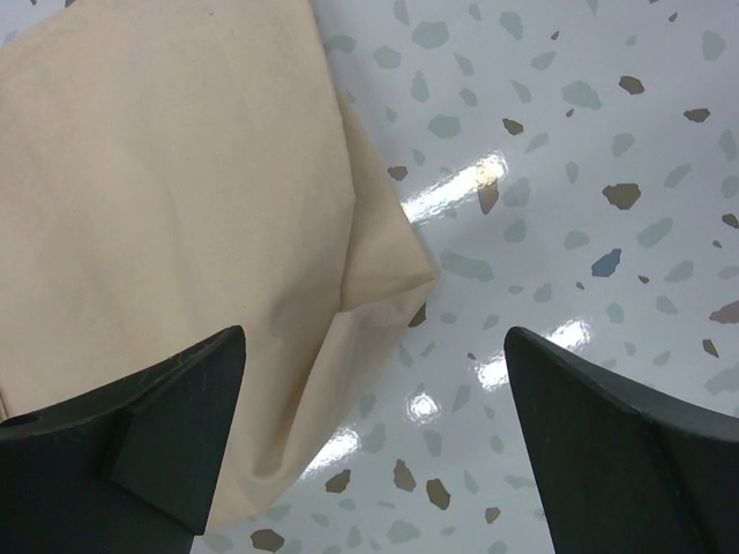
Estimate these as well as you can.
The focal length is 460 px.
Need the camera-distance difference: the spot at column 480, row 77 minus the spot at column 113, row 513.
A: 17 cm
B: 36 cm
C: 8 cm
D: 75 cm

A

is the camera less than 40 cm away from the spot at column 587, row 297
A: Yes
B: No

A

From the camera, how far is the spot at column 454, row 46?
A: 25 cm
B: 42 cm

A

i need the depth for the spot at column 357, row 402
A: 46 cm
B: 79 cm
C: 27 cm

C

